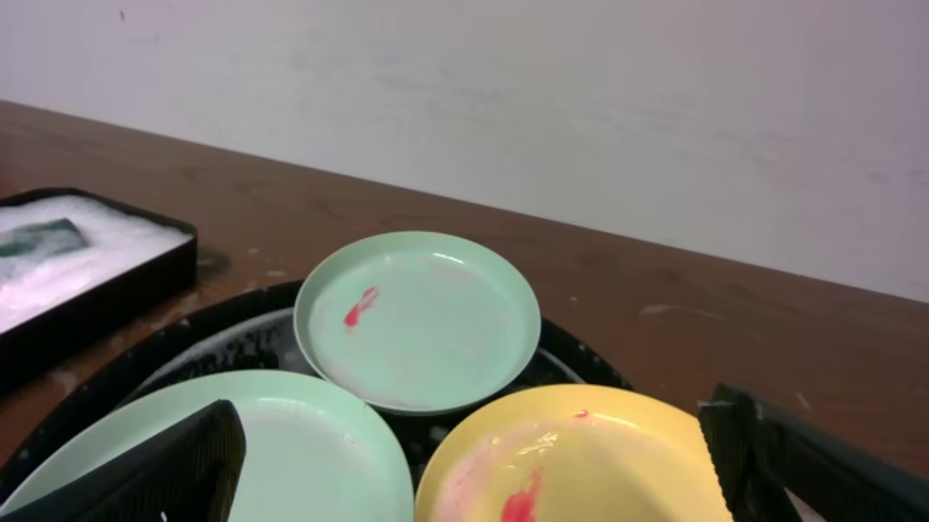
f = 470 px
- For the fingers to point straight at the yellow plate at (572, 451), how much horizontal and vertical travel is needed? Round it.
- Right: 7 cm, then down: 15 cm.
- What is the depth gap between the gripper fingertips and the yellow plate at (572, 451), along the approach direction only? Round it.
- Approx. 14 cm.
